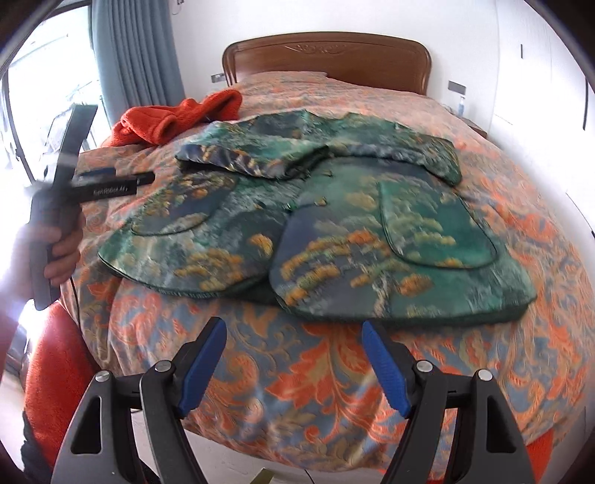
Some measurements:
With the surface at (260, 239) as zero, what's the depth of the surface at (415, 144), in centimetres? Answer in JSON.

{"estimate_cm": 15.6}

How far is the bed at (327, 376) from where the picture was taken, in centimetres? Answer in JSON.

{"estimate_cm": 16.9}

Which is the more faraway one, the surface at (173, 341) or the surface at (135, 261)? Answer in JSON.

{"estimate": "surface at (135, 261)"}

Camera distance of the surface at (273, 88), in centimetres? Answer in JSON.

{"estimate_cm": 120.4}

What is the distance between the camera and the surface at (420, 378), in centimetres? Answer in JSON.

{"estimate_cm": 6.4}

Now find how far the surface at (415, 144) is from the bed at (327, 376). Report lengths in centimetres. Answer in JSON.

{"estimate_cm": 43.4}

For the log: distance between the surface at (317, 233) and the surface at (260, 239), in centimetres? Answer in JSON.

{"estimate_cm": 5.4}

